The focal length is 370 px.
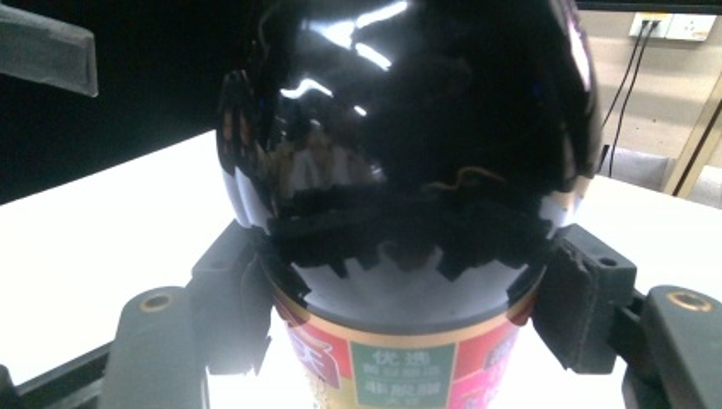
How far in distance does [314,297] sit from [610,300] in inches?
2.26

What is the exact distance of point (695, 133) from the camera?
3.647 ft

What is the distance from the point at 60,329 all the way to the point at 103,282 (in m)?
0.040

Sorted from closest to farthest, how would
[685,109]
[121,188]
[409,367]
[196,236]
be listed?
[409,367], [196,236], [121,188], [685,109]

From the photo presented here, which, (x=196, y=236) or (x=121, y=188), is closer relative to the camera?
(x=196, y=236)

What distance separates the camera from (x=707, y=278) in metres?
0.225

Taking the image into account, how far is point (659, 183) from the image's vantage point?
1.316 meters

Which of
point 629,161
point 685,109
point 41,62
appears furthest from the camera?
point 629,161

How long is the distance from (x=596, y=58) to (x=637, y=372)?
1.382 m

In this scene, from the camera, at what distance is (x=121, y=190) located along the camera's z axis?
363mm

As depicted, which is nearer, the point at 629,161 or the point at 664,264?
the point at 664,264

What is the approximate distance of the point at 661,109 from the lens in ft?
3.735

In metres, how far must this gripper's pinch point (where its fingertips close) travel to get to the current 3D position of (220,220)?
0.236

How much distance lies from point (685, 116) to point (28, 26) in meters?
1.496

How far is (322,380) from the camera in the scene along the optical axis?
3.08 inches

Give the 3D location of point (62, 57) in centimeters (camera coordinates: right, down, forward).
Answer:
(-11.2, -5.5, 13.8)

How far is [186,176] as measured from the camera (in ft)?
1.241

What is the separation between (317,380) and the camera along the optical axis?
0.263ft

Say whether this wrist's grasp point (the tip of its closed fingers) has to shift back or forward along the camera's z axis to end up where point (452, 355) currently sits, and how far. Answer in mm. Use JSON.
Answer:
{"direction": "back", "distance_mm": 46}

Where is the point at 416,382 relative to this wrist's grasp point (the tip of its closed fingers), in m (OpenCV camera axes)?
(0.002, 0.027, -0.043)

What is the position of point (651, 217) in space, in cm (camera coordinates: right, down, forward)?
(24.3, 1.1, 30.7)

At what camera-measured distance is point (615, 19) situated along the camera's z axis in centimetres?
108.6

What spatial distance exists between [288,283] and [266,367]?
155 mm

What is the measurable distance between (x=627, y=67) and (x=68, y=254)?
141.6cm

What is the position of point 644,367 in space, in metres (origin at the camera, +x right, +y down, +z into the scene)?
(0.050, 0.029, 0.065)

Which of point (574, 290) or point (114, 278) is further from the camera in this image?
point (114, 278)

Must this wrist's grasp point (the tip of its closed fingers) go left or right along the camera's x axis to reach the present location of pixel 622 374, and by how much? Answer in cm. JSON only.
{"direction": "right", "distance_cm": 12.0}
